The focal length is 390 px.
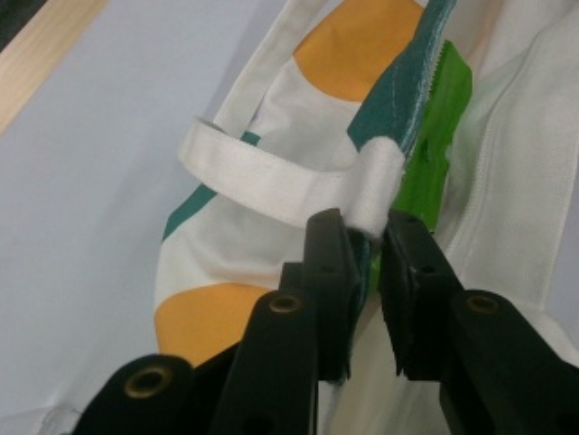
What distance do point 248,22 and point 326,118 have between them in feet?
0.457

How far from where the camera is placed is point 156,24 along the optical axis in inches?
14.20

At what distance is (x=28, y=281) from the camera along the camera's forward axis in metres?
0.291

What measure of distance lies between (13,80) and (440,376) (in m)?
0.403

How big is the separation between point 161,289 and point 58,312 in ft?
0.350

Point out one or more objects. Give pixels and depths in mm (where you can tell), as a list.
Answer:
- bag (520, 136)
- white strap (284, 182): 136 mm

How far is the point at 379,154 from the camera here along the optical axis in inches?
4.35

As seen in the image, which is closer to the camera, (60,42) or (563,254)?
(563,254)

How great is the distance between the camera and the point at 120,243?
0.980 ft

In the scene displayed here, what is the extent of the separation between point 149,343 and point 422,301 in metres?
0.245

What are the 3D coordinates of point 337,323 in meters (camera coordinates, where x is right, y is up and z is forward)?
(0.009, -0.021, 0.076)

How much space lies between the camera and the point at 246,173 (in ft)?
0.475

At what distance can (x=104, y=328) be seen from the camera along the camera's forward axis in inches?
11.00

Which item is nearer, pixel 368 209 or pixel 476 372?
pixel 476 372

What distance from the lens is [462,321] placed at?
6.5cm

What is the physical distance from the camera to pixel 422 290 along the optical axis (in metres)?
0.074

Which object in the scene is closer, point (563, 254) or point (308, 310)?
point (308, 310)

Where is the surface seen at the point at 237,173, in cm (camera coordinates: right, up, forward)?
(-1.9, 1.6, 14.7)
